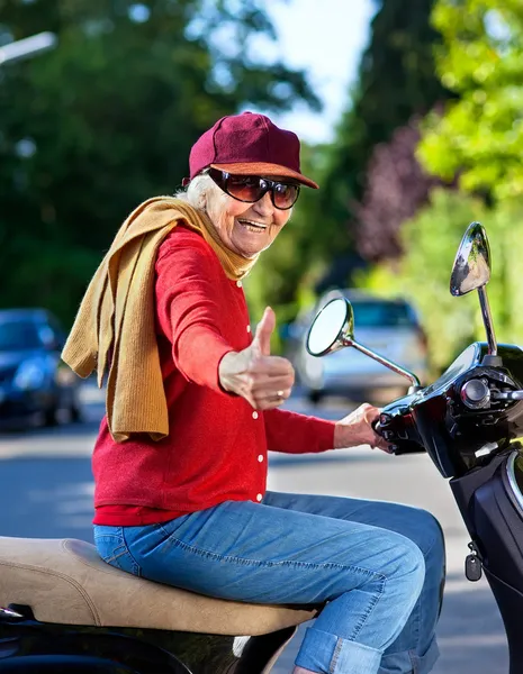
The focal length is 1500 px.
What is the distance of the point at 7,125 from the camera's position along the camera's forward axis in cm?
3988

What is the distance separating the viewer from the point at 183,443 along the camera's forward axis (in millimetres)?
2926

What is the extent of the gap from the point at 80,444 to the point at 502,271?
242 inches

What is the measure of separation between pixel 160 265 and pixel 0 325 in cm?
1728

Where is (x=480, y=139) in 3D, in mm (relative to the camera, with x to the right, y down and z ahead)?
(2974, -2676, 20359)

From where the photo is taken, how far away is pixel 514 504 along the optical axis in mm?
2912

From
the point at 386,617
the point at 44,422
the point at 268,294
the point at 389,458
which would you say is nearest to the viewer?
the point at 386,617

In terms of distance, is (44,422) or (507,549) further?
(44,422)

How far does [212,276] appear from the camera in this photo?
9.64ft

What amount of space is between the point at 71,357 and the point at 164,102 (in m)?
44.7

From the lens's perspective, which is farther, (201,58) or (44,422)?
(201,58)

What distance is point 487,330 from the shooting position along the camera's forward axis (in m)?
2.93

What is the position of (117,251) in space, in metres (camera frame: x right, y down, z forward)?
(-0.29, -0.17, 2.98)

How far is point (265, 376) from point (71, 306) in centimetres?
3992

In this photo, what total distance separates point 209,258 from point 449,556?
16.7 feet

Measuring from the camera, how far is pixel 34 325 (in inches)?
789

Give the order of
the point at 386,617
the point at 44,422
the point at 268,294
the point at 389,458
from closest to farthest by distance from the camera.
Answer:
the point at 386,617 < the point at 389,458 < the point at 44,422 < the point at 268,294

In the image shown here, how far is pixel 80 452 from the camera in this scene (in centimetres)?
1508

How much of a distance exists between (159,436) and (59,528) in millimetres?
6357

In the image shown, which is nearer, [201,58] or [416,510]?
[416,510]

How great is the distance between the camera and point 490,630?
240 inches

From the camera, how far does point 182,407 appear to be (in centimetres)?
294

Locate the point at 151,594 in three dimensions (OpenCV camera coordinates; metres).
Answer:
(-0.21, 0.50, 2.92)
